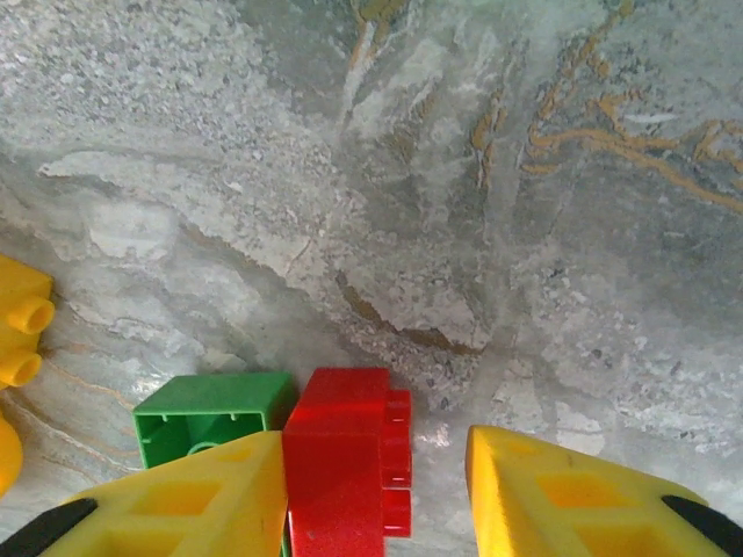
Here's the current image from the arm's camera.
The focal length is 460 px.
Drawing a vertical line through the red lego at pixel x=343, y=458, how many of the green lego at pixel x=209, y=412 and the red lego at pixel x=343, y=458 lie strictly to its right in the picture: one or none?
none
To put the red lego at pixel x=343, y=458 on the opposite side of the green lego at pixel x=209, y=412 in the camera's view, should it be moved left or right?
left
